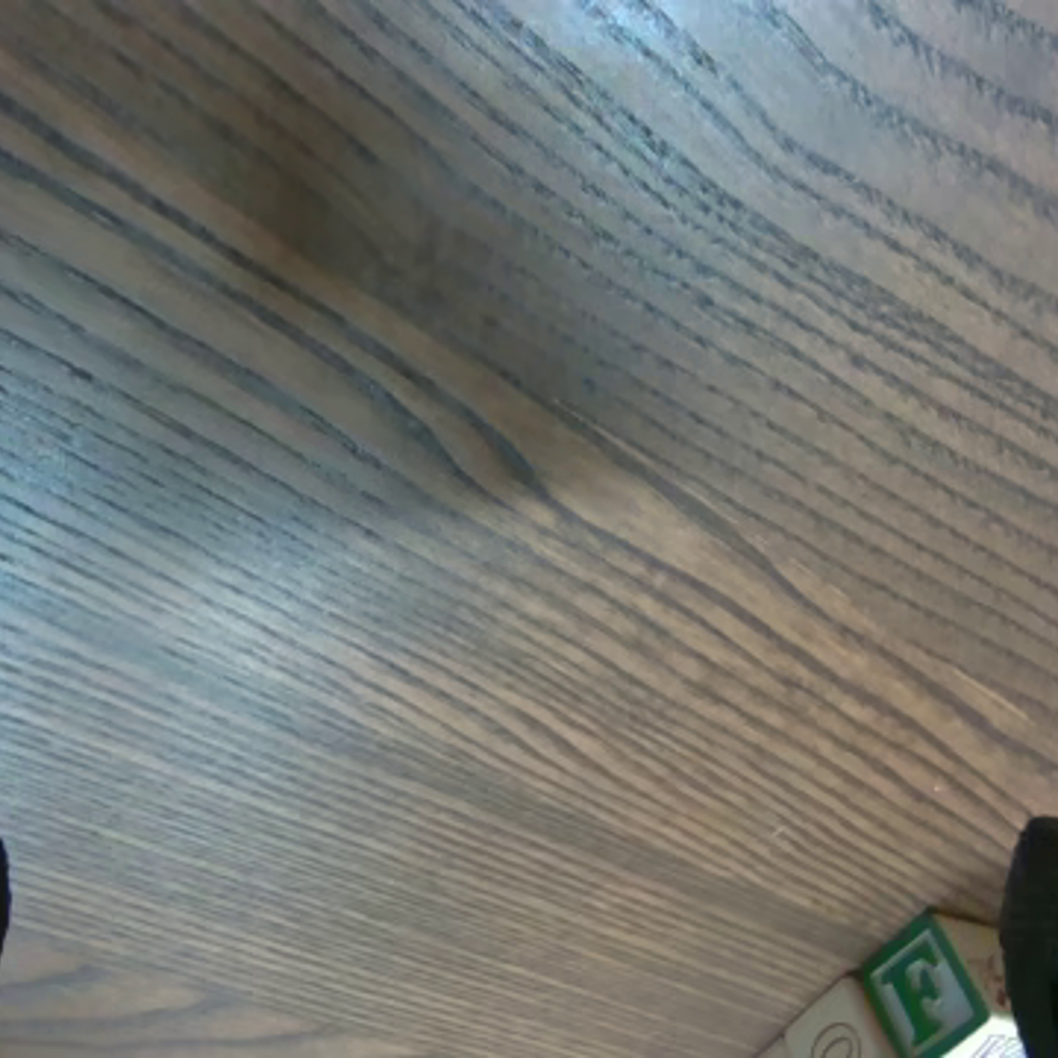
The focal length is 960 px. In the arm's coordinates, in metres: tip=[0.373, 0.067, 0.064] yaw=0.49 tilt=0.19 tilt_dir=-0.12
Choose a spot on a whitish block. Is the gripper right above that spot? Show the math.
Whitish block: at (936, 971)
Going straight down, the gripper lands at: (417, 503)
Offset right in the picture ≈ 0.125 m
Offset up in the picture ≈ -0.142 m
Picture right, in the arm's axes = (cos(yaw), sin(yaw)) = (cos(0.49), sin(0.49)) = (0.882, 0.471)
Picture up, in the arm's axes = (-sin(yaw), cos(yaw)) = (-0.471, 0.882)
Move = offset right × picture right + offset up × picture up = 0.125 × (0.882, 0.471) + (-0.142) × (-0.471, 0.882) = (0.177, -0.066) m
Goal = tip + move = (0.373, 0.067) + (0.177, -0.066) = (0.550, 0.001) m
Distance to move = √(0.177² + (-0.066)²) = 0.189 m
Lined up (within 0.02 m)? 0.189 ≥ 0.02, so no
